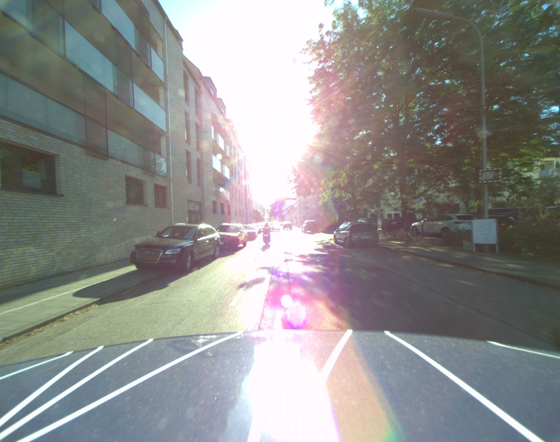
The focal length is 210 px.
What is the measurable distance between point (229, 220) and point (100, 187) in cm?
1778

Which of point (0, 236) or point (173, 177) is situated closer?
point (0, 236)

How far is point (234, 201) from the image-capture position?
2842 cm

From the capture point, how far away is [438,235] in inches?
614

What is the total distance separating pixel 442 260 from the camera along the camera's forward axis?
7.17 meters

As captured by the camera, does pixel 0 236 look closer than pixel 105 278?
Yes

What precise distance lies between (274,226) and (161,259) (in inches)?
1189

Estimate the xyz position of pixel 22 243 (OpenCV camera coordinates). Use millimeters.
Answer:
(-6805, 606, 5549)

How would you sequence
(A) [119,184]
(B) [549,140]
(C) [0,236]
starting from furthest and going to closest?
(B) [549,140]
(A) [119,184]
(C) [0,236]

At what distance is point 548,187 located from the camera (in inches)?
997

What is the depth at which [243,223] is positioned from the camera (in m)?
35.9

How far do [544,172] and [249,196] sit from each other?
4665 cm

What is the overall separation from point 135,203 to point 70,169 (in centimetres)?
339

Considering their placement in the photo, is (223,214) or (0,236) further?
(223,214)

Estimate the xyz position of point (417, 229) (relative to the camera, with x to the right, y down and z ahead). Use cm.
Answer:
(1039, 67, 1613)

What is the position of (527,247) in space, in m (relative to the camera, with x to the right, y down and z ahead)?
(7.72, 0.84, 6.64)

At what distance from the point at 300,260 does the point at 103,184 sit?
26.9 ft

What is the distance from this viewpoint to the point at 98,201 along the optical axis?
7906mm

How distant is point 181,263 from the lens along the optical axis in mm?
7073

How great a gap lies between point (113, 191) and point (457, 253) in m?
13.7

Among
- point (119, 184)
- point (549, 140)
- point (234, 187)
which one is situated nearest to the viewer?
point (119, 184)

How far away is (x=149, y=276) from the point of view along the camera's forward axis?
7092 mm

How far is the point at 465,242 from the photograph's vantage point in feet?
27.5
